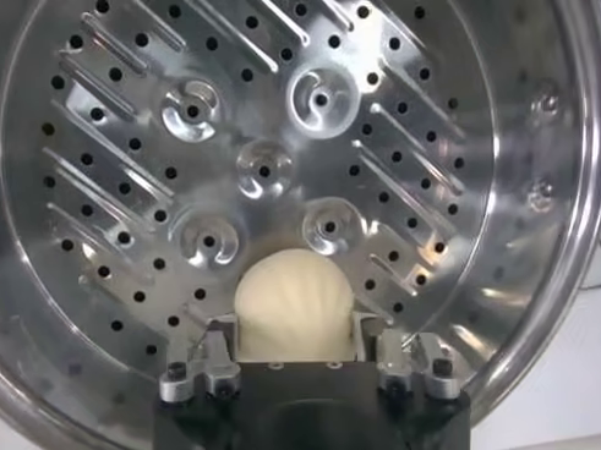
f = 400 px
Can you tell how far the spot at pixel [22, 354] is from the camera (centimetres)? The camera is 18.4 centimetres from the spot at pixel [22, 354].
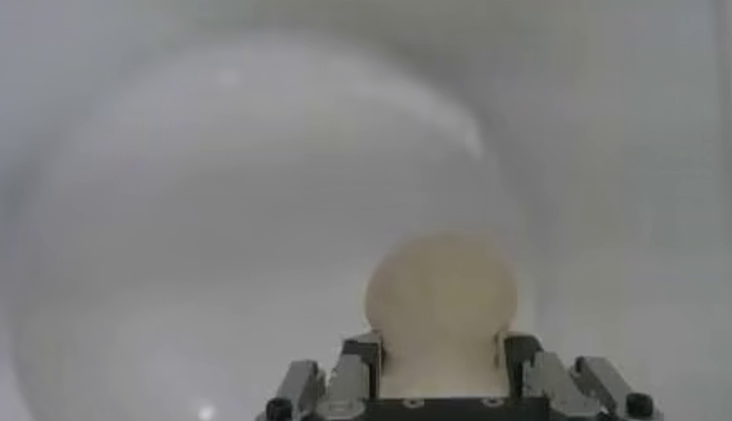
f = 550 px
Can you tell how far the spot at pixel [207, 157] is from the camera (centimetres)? The camera is 34.7 centimetres from the spot at pixel [207, 157].
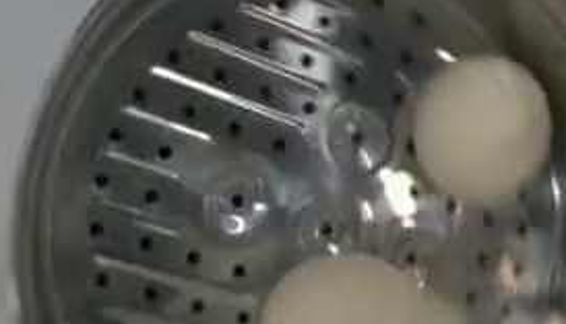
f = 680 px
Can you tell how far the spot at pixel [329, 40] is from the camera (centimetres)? The camera is 36.8 centimetres from the spot at pixel [329, 40].
